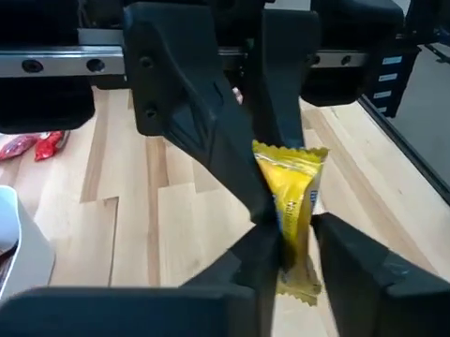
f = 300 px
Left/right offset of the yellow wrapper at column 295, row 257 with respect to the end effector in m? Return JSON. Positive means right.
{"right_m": -0.002}

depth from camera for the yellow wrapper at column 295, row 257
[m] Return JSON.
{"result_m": 0.096}

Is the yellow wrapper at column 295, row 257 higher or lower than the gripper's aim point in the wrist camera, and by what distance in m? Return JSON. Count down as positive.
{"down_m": 0.003}

